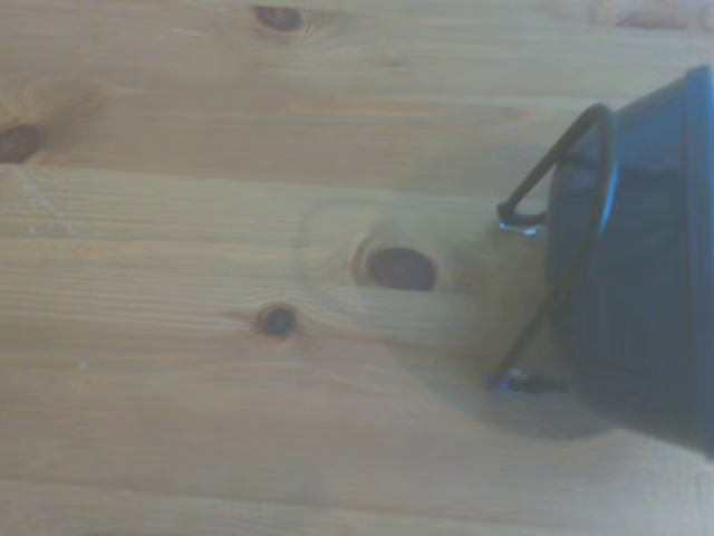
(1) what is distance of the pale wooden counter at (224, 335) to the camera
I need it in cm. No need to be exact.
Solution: ~30 cm
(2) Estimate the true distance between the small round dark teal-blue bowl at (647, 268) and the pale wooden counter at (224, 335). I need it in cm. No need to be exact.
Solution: ~18 cm
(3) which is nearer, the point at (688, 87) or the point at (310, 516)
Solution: the point at (688, 87)
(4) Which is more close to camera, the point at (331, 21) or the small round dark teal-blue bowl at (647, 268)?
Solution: the small round dark teal-blue bowl at (647, 268)
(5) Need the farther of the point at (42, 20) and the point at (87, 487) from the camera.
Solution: the point at (42, 20)
